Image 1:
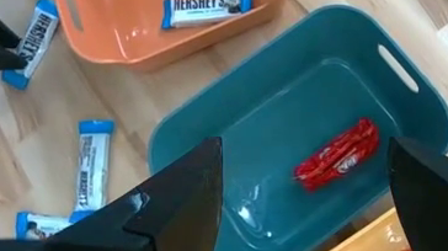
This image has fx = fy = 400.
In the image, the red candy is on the right.
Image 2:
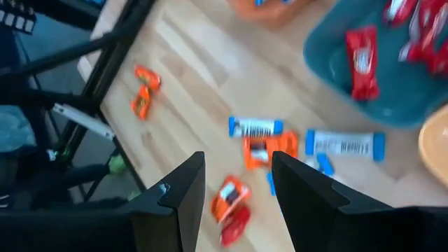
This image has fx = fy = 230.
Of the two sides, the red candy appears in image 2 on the right.
